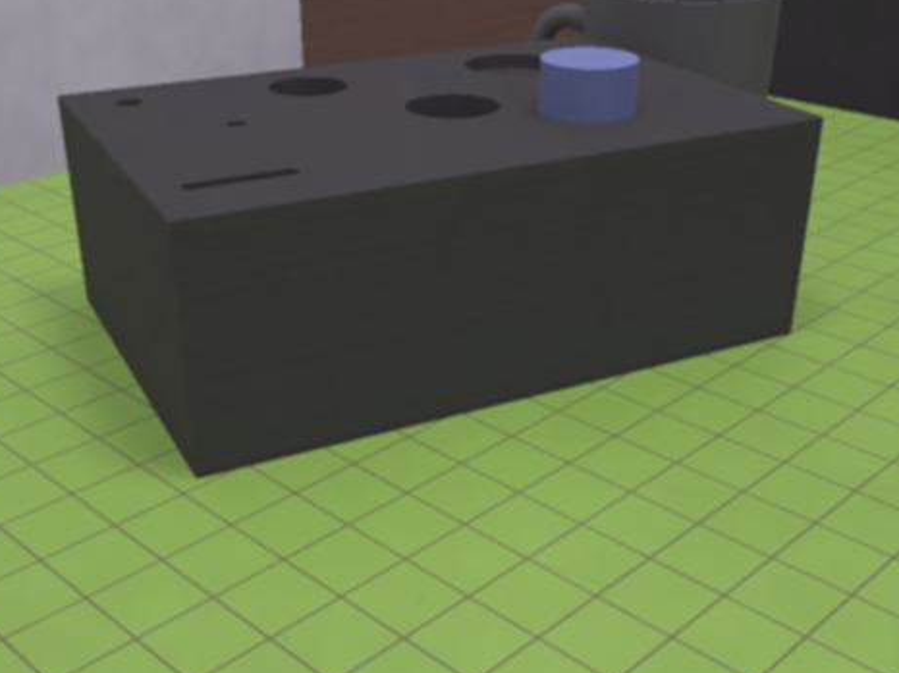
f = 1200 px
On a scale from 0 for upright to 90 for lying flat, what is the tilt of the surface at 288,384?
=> Around 0 deg.
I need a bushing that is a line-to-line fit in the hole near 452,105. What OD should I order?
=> Around 3.1 cm.
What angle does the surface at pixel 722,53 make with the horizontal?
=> Around 89 deg.
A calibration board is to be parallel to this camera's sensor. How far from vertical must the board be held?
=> Around 25 deg.
